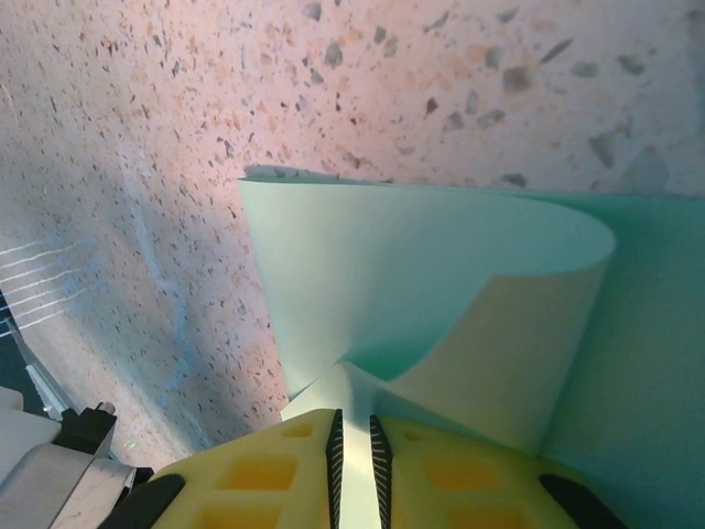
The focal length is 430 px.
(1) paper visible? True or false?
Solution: true
